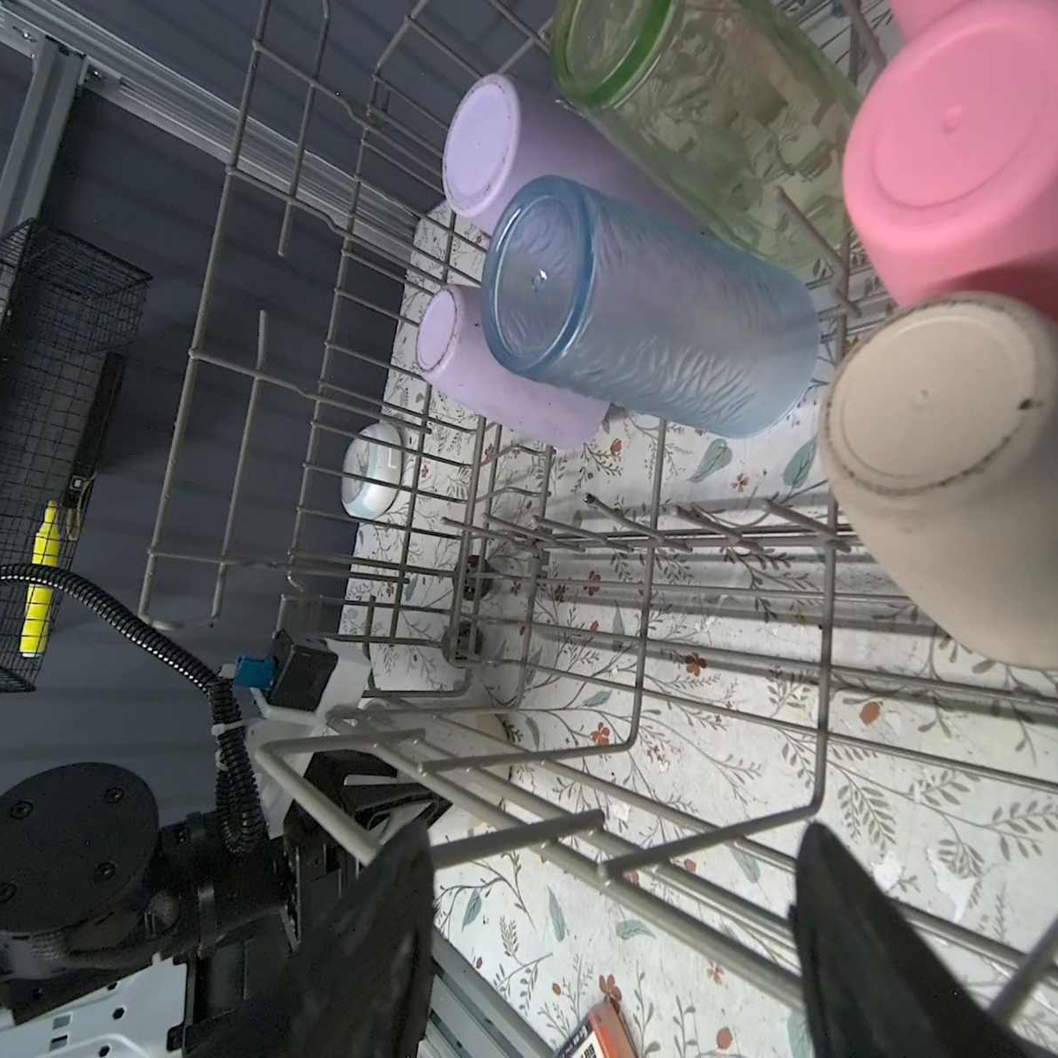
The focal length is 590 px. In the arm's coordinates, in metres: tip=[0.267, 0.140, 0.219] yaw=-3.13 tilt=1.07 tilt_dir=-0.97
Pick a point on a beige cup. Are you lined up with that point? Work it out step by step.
Beige cup: at (1007, 485)
Spot straight below the gripper: (982, 785)
Error right in the image ~ 0.054 m
Error up in the image ~ 0.061 m
Image right, in the arm's axes = (cos(yaw), sin(yaw)) = (cos(-3.13), sin(-3.13)) = (-1.000, -0.012)
Image up, in the arm's axes = (-sin(yaw), cos(yaw)) = (0.012, -1.000)
Move = error right * image right + error up * image up = 0.054 * (-1.000, -0.012) + 0.061 * (0.012, -1.000) = (-0.053, -0.062) m
Goal = tip + move = (0.267, 0.140) + (-0.053, -0.062) = (0.214, 0.078) m
Length of the move = sqrt((-0.053)**2 + (-0.062)**2) = 0.082 m
Lined up (within 0.02 m)? 0.082 >= 0.02, so no
